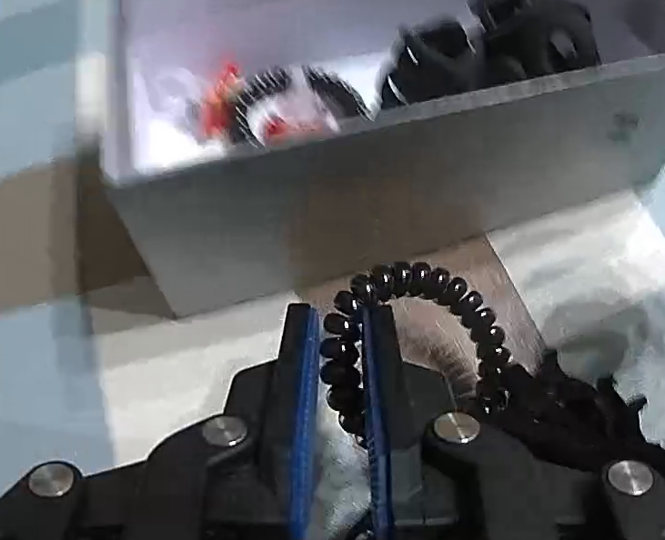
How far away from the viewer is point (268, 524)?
0.071 meters

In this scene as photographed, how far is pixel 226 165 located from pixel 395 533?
7.8 centimetres

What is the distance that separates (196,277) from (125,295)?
3.8 cm

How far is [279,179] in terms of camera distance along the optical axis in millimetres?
122

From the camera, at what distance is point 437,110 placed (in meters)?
0.120

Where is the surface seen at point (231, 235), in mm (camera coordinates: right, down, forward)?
(-24, -8, 135)

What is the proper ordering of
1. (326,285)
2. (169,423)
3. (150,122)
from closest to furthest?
(169,423)
(326,285)
(150,122)

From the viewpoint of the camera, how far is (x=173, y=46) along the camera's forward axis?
184 mm

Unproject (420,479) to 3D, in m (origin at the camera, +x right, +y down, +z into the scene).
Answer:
(0.012, 0.031, 0.076)

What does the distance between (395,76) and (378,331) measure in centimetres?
9.1

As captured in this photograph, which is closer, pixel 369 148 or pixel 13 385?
pixel 369 148

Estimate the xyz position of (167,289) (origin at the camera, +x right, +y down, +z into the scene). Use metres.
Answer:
(-0.044, 0.006, 0.147)

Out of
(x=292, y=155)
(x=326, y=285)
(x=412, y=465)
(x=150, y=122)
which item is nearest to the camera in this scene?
(x=412, y=465)

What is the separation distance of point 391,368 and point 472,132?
0.063 meters

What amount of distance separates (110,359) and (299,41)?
5.26 inches

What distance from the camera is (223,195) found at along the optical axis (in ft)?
0.395

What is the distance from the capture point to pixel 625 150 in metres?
0.161

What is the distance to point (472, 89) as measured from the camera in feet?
0.517

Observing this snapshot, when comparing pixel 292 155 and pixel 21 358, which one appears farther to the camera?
pixel 21 358

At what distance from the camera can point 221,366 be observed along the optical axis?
0.158 m

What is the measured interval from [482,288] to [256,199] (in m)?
0.080

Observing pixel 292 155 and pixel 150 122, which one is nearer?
pixel 292 155

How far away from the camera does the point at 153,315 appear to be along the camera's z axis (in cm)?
16.5
